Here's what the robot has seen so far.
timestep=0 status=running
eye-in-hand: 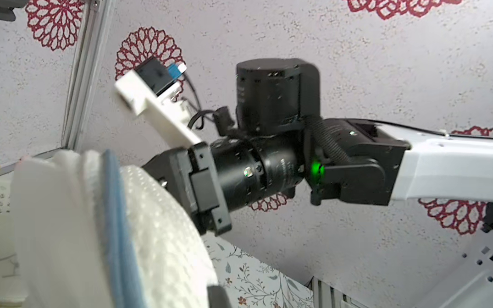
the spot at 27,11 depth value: 0.57 m
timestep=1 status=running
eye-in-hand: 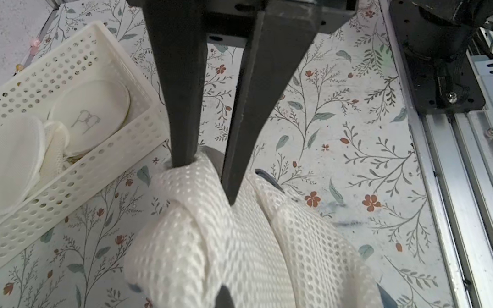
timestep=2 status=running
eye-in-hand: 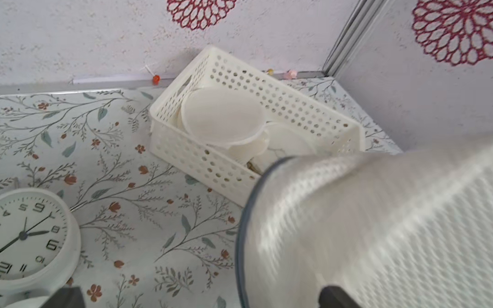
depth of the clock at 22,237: 0.30 m
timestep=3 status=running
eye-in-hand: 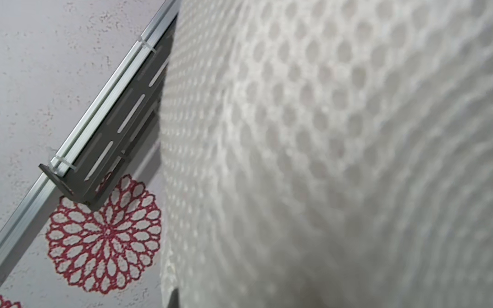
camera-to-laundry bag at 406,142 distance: 0.06 m
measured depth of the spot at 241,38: 0.06 m
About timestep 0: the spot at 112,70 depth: 0.77 m
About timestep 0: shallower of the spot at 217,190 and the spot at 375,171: the spot at 217,190
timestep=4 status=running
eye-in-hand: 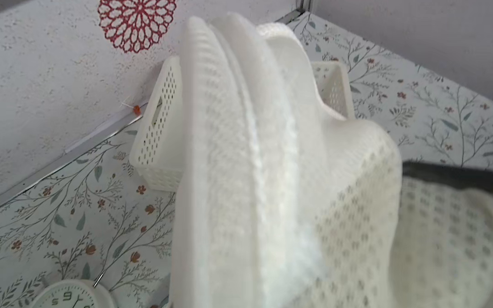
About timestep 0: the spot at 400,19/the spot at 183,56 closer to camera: the spot at 400,19
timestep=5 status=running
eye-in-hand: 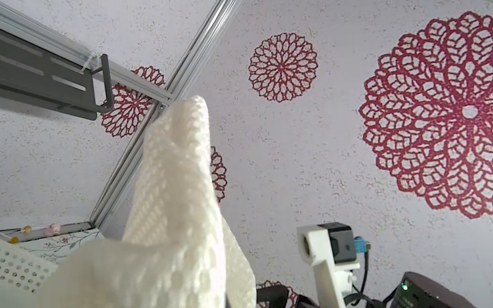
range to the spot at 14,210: 0.64 m
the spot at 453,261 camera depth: 0.65 m
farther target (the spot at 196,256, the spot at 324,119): the spot at 324,119
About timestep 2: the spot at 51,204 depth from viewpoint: 0.33 m
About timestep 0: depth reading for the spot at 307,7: 0.65 m
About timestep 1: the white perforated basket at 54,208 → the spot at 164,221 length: 0.40 m
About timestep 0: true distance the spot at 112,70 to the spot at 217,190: 0.68 m
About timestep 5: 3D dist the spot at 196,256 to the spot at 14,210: 0.77 m
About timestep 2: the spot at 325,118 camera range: 0.64 m
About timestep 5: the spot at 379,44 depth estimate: 0.71 m
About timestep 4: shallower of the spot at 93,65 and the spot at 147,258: the spot at 147,258
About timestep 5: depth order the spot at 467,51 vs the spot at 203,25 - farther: the spot at 203,25
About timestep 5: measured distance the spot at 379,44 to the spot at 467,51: 0.16 m
